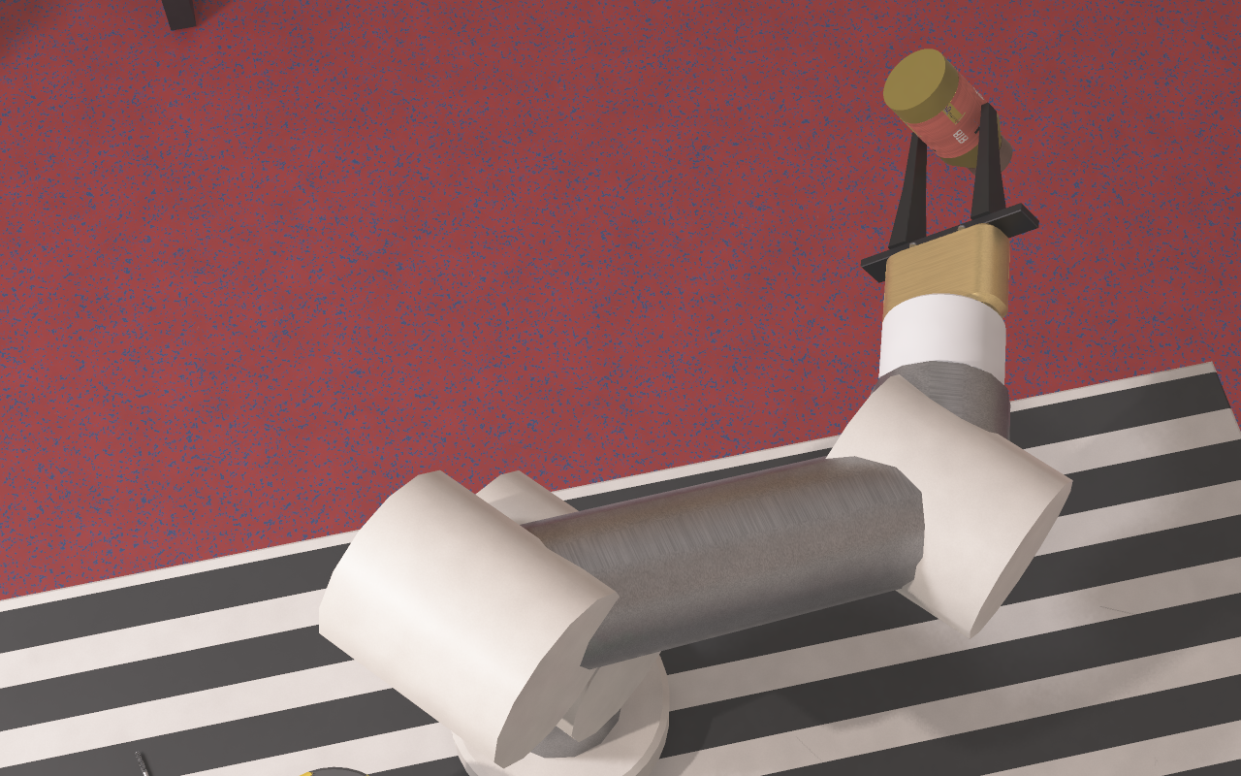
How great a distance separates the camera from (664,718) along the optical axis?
1.261m

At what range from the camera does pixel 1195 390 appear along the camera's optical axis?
1403mm

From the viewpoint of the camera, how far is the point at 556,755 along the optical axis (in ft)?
4.079

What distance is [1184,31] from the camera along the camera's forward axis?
8.565ft

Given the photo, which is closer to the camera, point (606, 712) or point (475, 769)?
point (606, 712)

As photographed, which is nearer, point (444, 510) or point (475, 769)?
point (444, 510)

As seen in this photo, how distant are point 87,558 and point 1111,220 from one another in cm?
124.4

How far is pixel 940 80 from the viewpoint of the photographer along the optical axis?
1.261 metres

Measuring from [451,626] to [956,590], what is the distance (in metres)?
0.286

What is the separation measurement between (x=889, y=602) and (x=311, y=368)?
1.194 m

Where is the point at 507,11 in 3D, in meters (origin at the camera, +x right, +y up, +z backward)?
(-0.143, 0.477, -2.638)

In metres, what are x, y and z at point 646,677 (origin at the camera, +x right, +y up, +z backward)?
(0.016, -0.177, -1.272)

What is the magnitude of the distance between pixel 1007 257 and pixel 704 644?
0.311m

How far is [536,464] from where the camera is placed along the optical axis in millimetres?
2328

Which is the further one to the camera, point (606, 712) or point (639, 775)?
point (639, 775)

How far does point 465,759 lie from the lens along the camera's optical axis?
4.106ft

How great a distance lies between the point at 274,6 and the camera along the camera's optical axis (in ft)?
8.683
